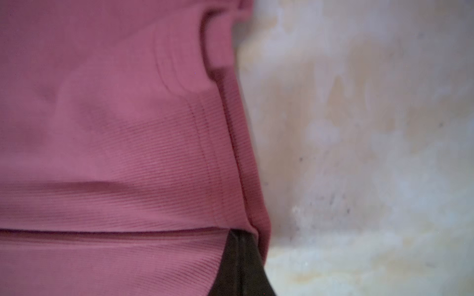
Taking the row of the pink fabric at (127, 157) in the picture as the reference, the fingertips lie below it.
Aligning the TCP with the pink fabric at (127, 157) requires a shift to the left.
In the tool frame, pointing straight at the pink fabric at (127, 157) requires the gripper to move up.
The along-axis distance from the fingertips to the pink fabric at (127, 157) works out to 1.1 cm.
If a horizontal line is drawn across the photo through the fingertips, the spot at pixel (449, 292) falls below it.
